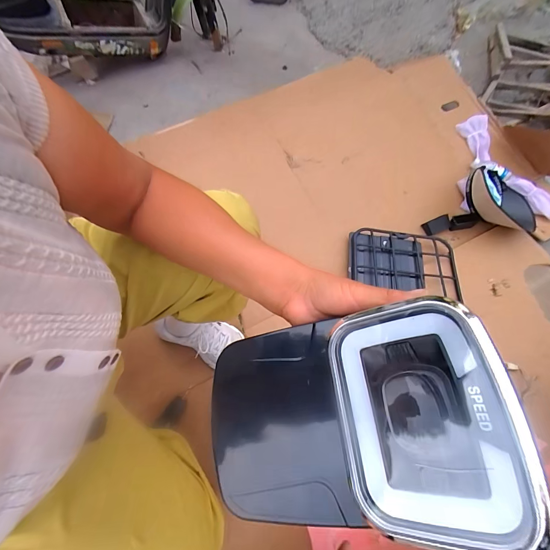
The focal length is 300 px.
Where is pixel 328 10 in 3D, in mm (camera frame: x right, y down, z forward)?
(289, -1437, 1506)

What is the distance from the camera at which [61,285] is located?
208mm

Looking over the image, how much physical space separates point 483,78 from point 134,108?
1.551 metres

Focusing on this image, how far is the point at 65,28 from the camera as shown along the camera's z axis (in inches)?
38.98

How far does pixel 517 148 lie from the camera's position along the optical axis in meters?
1.083

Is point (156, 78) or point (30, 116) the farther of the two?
point (156, 78)

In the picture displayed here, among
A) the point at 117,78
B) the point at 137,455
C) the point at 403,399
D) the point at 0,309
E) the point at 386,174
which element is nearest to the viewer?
the point at 0,309

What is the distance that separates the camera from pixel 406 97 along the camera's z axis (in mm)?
1112

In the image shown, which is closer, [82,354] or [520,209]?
[82,354]

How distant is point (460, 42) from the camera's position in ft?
4.413

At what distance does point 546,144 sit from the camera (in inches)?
39.65

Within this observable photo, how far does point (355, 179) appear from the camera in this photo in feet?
3.205

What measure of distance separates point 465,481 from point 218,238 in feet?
0.887

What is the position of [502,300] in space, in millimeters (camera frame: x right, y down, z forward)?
(652, 69, 856)

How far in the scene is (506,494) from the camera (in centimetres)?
17.1

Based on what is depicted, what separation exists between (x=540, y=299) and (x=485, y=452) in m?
0.933

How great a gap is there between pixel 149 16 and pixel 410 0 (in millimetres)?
1310

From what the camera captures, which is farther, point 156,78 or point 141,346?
point 156,78

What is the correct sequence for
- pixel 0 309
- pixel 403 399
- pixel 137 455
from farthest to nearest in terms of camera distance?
pixel 137 455
pixel 403 399
pixel 0 309

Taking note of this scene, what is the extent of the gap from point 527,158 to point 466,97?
1.055 feet

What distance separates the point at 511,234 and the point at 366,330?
96.8cm

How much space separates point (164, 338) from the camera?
73.1cm

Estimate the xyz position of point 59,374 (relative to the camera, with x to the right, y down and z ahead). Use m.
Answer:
(-0.165, 0.075, 0.231)
